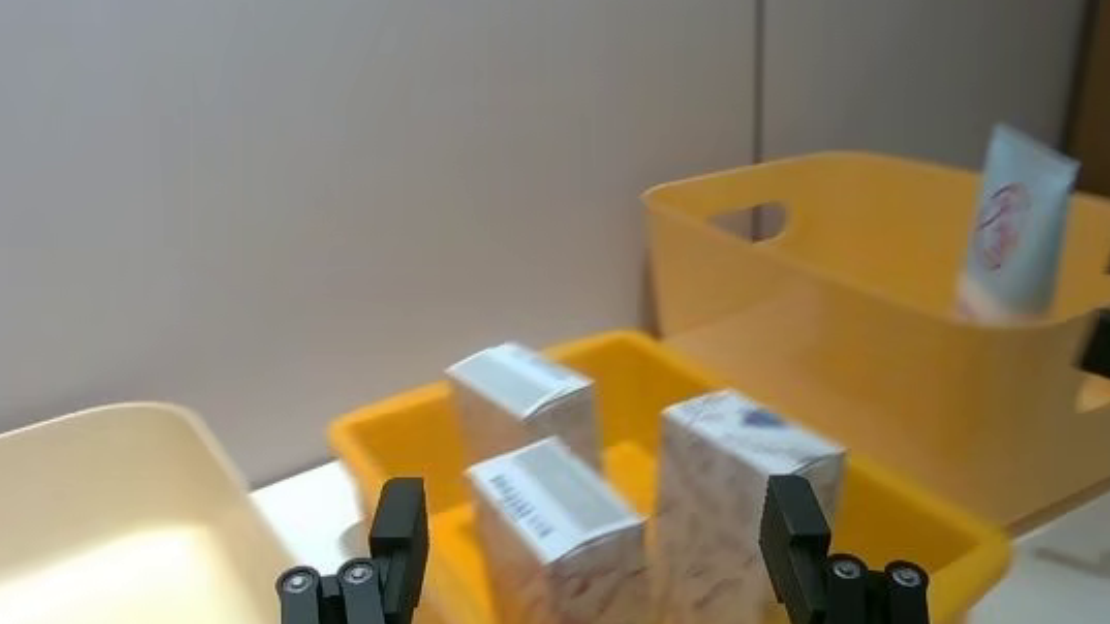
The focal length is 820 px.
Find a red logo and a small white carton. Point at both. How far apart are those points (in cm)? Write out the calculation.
Red logo: at (1005, 211), depth ≈ 36.3 cm
Small white carton: at (559, 534), depth ≈ 25.1 cm
Gap across the image ≈ 23.2 cm
Depth gap = 36.3 − 25.1 = 11.2 cm
Straight-line distance = √(gap across the image² + depth gap²) = √(23.2² + 11.2²) = 25.8 cm
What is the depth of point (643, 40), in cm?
52.6
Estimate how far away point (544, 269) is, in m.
0.543
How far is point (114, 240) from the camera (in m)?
0.391
